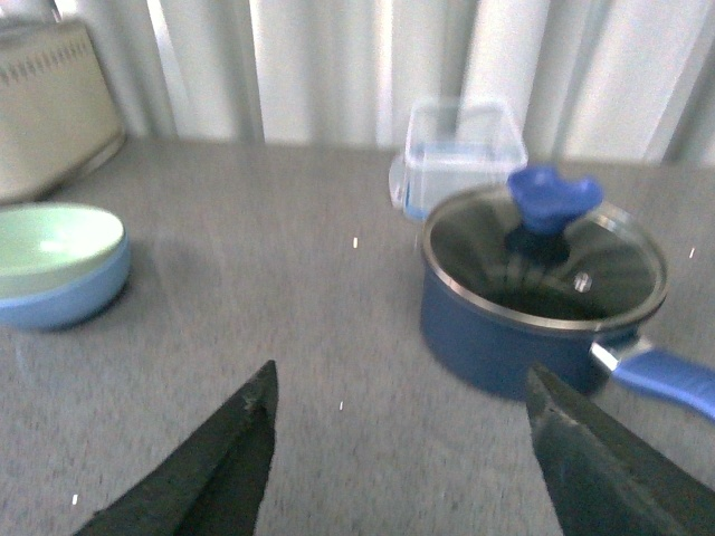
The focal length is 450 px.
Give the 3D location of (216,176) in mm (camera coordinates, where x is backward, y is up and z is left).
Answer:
(-630, 137, 201)

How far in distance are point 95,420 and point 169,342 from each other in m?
0.082

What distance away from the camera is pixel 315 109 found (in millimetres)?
685

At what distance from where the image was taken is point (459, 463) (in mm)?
292

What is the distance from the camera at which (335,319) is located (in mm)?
399

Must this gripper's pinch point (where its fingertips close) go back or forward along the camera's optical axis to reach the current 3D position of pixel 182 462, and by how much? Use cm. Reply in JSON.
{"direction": "back", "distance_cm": 3.2}

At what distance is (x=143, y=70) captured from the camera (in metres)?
0.692

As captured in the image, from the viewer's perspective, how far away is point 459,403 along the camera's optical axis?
1.077ft

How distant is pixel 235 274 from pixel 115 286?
4.30 inches

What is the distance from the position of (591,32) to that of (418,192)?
314 millimetres

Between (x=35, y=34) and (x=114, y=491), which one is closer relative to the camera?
(x=114, y=491)

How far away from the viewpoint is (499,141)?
0.603m

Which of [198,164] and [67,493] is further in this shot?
[198,164]

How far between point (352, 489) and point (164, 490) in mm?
243

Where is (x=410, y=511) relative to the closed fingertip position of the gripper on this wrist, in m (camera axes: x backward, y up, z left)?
(-0.169, -0.123, -0.024)

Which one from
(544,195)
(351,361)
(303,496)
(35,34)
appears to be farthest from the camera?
(35,34)

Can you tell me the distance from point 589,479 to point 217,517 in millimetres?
63

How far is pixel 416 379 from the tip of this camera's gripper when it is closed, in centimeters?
25.6

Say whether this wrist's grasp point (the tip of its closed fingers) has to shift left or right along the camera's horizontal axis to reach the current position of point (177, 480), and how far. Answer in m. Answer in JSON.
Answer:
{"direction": "left", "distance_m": 0.034}

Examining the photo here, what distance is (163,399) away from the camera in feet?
1.100

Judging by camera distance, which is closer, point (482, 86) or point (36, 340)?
point (36, 340)

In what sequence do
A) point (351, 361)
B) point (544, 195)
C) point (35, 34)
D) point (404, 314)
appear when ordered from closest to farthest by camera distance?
point (544, 195) → point (351, 361) → point (404, 314) → point (35, 34)

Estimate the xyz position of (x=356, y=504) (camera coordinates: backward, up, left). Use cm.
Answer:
(-27.3, -14.3, 0.1)

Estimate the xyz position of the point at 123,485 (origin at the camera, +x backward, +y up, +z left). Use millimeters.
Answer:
(-284, -137, 151)

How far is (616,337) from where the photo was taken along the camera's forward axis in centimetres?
27.2

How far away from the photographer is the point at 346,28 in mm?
608

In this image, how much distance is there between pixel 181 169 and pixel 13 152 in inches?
7.74
